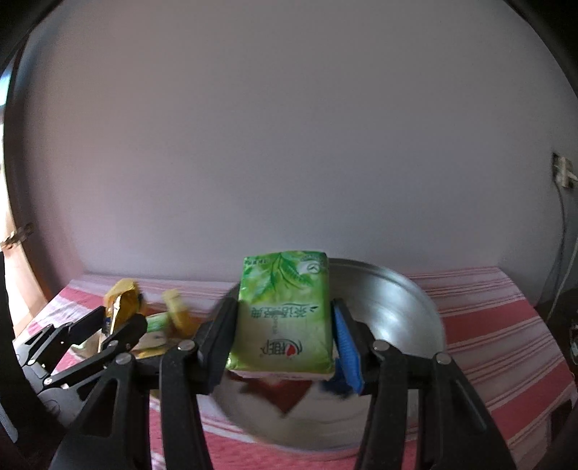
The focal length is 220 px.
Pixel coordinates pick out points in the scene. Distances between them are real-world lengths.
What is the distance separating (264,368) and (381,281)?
219mm

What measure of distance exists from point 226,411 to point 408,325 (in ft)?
0.723

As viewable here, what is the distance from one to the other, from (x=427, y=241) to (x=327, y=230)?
168 millimetres

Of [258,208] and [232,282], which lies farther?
[232,282]

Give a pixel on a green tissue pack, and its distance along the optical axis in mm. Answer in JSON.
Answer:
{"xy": [283, 314], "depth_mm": 103}

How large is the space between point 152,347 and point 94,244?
41.5 centimetres

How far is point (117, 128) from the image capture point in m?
0.285

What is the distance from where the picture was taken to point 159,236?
381 mm

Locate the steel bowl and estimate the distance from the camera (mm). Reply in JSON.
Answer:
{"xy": [405, 311], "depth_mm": 234}

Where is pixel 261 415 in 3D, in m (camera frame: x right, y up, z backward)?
(-0.019, -0.154, -0.164)

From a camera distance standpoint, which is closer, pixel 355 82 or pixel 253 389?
pixel 253 389

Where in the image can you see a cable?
(564, 220)

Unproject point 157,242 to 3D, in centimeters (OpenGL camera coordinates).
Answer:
(-24.4, 1.1, -38.8)

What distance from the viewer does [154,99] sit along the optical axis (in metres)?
0.256

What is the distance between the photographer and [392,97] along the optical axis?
0.713 feet

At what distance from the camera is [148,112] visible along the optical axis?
10.56 inches

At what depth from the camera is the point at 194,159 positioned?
11.93 inches

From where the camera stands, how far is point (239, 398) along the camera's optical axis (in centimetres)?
17.9

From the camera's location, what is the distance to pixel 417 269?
1.092 ft

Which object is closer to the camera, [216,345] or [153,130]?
[216,345]
